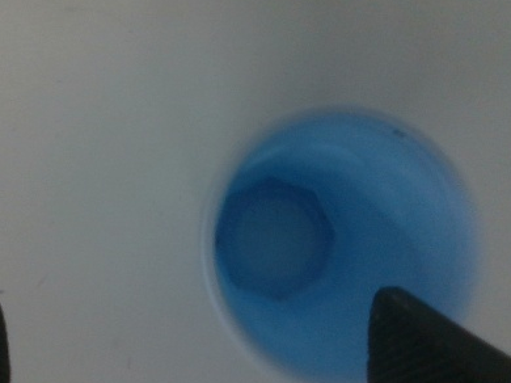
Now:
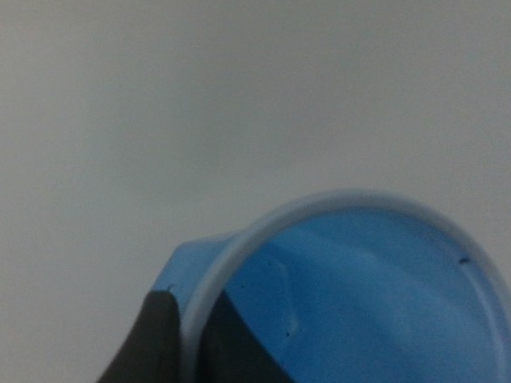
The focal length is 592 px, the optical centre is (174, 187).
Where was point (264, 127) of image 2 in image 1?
out of view
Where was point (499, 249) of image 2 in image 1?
out of view
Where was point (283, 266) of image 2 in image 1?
moved
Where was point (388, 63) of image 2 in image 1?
out of view
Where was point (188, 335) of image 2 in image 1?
on the gripper
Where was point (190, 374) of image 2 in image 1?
on the gripper
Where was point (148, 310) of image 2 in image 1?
on the gripper
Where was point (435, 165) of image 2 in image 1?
out of view
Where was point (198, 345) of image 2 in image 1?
on the gripper
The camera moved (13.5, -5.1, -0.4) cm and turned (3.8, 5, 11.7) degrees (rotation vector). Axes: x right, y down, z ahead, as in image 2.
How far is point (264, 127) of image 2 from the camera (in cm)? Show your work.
In image 1: out of view, so can't triangulate
Depth: about 26.8 cm
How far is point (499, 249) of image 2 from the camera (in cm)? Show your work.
In image 1: out of view, so can't triangulate
Depth: about 27.1 cm
